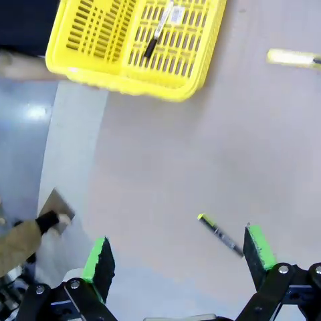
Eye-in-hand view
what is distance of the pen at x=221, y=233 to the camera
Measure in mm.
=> approx. 483 mm
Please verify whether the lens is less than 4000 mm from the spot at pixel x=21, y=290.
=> yep
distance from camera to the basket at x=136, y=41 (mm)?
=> approx. 491 mm
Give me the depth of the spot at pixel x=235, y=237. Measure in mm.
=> approx. 476 mm
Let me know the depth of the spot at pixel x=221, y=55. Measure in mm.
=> approx. 441 mm
